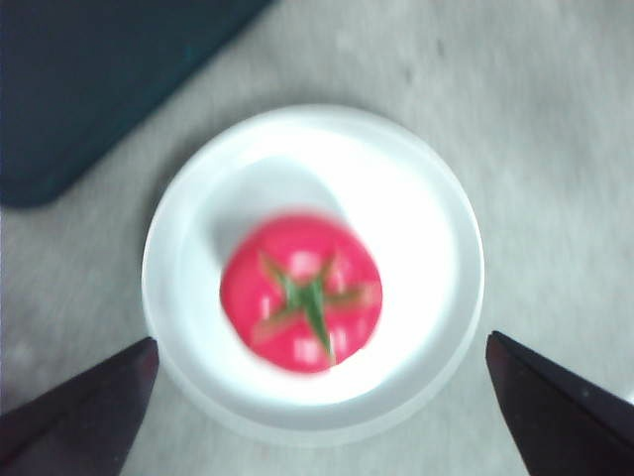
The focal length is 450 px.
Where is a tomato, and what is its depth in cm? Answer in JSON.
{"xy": [302, 293], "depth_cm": 19.6}
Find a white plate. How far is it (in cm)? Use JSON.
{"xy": [344, 163], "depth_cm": 25.1}
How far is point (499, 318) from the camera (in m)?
0.28
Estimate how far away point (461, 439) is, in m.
0.29
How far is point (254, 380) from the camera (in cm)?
26.4
